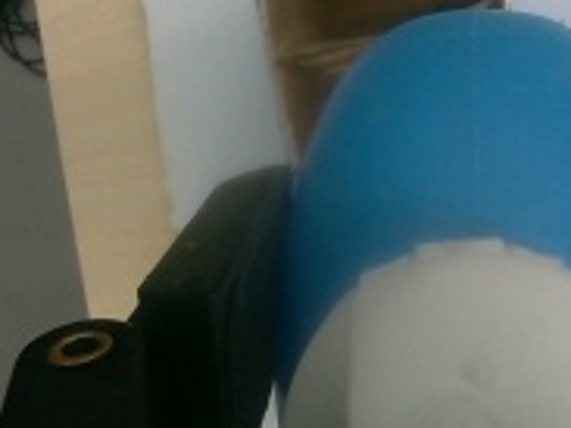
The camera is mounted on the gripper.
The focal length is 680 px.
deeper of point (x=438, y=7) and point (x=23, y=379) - Point (x=438, y=7).
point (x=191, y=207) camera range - 0.486 meters.
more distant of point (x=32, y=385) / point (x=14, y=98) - Point (x=14, y=98).
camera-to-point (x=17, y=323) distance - 1.279 meters.
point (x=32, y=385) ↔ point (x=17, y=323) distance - 1.298 meters.
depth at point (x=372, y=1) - 0.438 meters.
